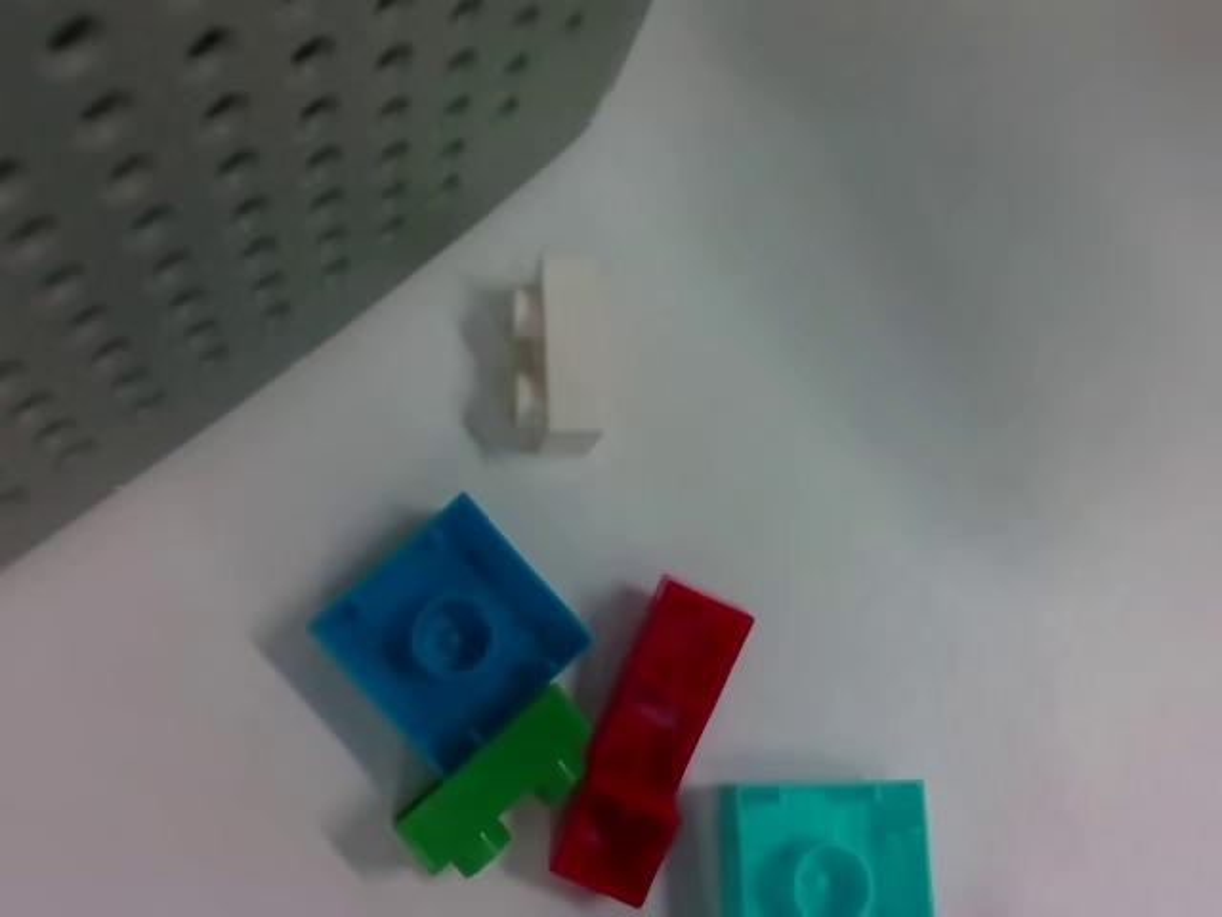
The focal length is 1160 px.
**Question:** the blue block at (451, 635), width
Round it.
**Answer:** 0.03 m

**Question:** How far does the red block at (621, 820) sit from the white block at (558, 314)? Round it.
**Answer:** 0.08 m

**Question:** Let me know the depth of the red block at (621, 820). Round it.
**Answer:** 0.18 m

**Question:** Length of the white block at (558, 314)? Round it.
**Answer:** 0.03 m

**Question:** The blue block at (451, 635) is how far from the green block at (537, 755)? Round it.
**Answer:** 0.02 m

